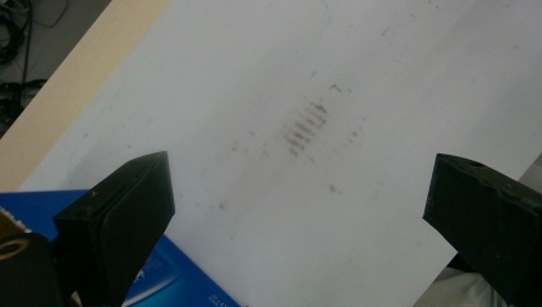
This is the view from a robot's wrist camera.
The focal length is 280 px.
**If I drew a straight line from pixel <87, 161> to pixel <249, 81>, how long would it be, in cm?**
25.5 cm.

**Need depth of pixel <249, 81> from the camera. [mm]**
372 mm.

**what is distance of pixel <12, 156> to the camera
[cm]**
42.3 cm.

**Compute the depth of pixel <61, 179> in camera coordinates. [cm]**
39.1 cm.

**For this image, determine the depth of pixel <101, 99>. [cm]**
39.4 cm.

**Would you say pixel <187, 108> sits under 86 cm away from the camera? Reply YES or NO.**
YES.

